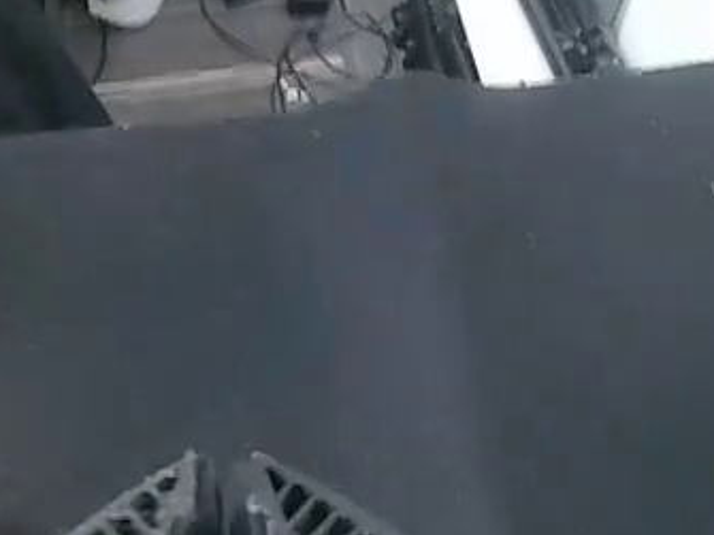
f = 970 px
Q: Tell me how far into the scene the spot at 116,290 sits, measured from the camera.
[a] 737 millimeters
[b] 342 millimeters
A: b
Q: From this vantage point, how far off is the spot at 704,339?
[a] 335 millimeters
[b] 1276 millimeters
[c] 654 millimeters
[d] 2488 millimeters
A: a
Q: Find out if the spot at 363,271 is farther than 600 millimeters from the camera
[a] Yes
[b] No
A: b
